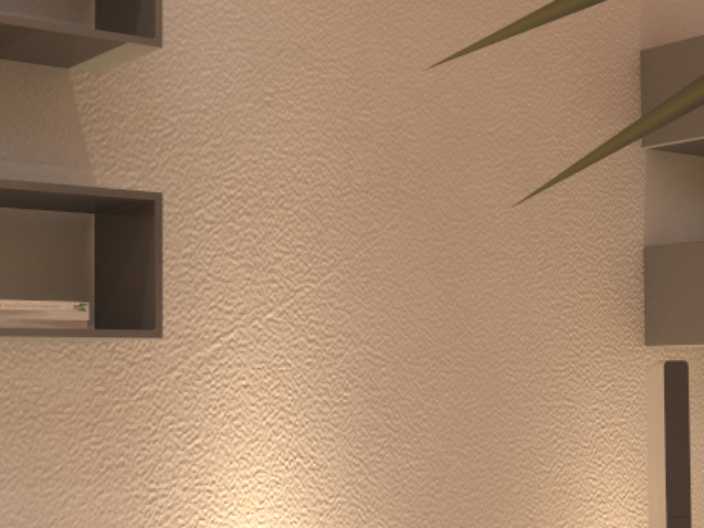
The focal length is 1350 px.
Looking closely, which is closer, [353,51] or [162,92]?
[162,92]

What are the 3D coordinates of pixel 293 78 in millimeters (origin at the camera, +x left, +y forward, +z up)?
(125, 2956, 402)

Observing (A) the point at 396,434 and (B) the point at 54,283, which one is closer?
(B) the point at 54,283

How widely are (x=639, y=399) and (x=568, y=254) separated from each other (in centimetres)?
45

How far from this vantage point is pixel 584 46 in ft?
11.5

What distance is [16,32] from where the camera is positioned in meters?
2.37

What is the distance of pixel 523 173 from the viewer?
11.0 feet

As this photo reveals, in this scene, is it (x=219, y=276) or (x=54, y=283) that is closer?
(x=54, y=283)

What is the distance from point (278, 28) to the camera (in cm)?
294

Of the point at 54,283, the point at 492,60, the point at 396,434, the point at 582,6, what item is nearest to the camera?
the point at 582,6

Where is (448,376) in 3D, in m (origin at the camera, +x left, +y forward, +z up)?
(-0.23, 3.16, -0.26)

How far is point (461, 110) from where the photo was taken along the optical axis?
10.6 feet

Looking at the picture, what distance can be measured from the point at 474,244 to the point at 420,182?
0.70ft

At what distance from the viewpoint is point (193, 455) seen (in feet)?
9.01

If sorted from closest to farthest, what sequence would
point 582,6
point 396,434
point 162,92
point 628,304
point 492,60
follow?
point 582,6 → point 162,92 → point 396,434 → point 492,60 → point 628,304

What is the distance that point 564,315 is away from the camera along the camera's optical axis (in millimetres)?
3394

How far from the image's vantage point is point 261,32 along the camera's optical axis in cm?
292

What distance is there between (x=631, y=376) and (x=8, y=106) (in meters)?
1.78

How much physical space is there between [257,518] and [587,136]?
135 centimetres

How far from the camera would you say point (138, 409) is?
2.68 m

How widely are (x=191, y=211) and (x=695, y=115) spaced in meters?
1.41

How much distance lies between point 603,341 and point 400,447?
0.71 meters

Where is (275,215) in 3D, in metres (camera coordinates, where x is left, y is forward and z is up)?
(0.16, 2.90, 0.10)
